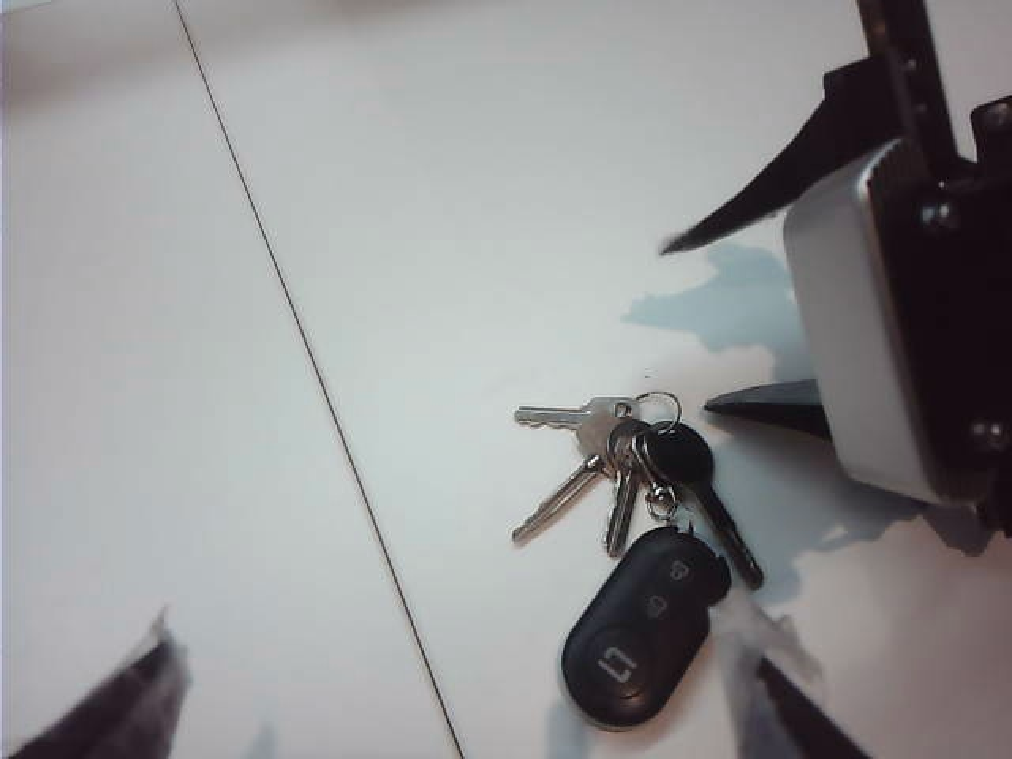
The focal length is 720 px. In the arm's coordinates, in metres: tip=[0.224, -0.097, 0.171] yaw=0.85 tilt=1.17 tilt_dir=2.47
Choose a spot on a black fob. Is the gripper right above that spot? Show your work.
Black fob: pixel (641, 642)
Going straight down, the gripper lands: below the picture
Error right in the picture ≈ 0.034 m
Error up in the picture ≈ 0.046 m
Picture right, in the arm's axes = (cos(yaw), sin(yaw)) = (cos(0.85), sin(0.85)) = (0.660, 0.751)
Picture up, in the arm's axes = (-sin(yaw), cos(yaw)) = (-0.751, 0.660)
Move = error right × picture right + error up × picture up = 0.034 × (0.660, 0.751) + 0.046 × (-0.751, 0.660) = (-0.012, 0.056) m
Goal = tip + move = (0.224, -0.097) + (-0.012, 0.056) = (0.212, -0.041) m
Distance to move = √((-0.012)² + 0.056²) = 0.057 m
Lined up (within 0.02 m)? 0.057 ≥ 0.02, so no
